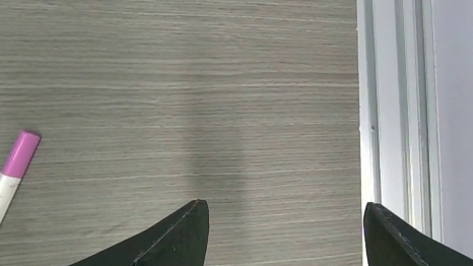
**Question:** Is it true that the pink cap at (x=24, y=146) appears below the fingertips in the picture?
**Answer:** No.

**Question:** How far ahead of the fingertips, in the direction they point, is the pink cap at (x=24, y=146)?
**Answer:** 8.9 centimetres.

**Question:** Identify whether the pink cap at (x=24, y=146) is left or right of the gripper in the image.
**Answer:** I'm going with left.

